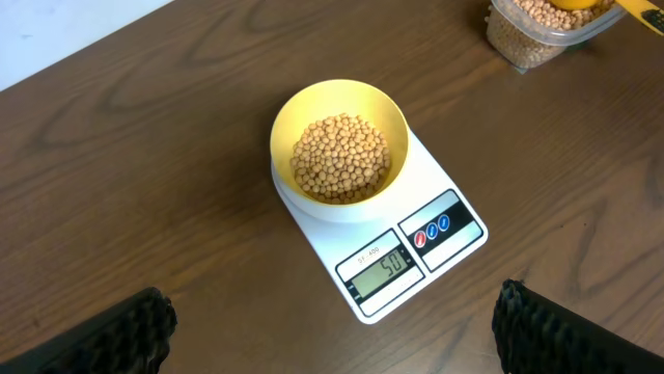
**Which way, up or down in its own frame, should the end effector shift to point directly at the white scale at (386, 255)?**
It's down.

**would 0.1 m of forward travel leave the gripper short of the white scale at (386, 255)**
yep

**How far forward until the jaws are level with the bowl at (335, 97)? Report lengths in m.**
The bowl at (335, 97) is 0.256 m ahead.

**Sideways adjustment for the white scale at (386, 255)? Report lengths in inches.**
Should be 1.9 in right.

